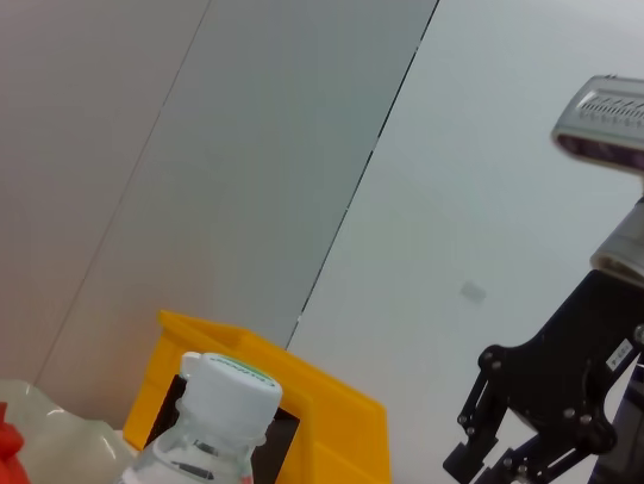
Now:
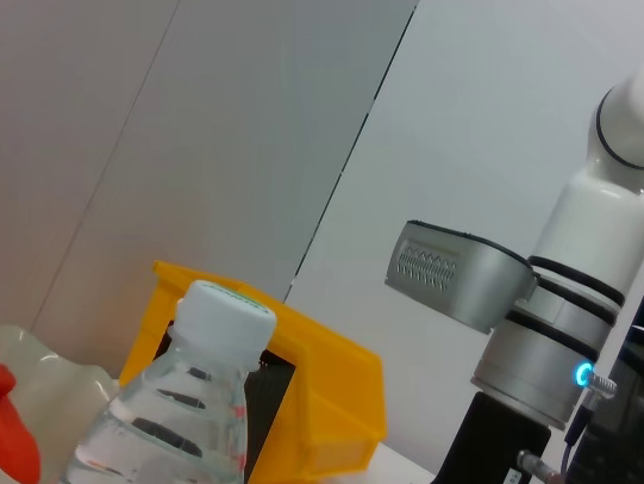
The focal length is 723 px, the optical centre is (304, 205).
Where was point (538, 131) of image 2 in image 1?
[537, 176]
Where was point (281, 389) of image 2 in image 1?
[285, 442]
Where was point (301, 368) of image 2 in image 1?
[305, 421]
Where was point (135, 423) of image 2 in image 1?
out of view
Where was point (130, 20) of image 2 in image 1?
[137, 78]
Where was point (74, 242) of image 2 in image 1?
[80, 293]
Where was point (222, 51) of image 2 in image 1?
[226, 104]
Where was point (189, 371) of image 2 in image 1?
[197, 445]
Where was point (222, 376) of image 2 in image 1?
[229, 451]
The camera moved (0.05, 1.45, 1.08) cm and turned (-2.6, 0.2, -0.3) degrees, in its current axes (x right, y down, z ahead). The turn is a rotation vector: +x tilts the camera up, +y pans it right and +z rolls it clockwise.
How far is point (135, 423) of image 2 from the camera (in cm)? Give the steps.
Same point in image 1: out of view, so can't triangulate
Depth ≈ 23.2 cm
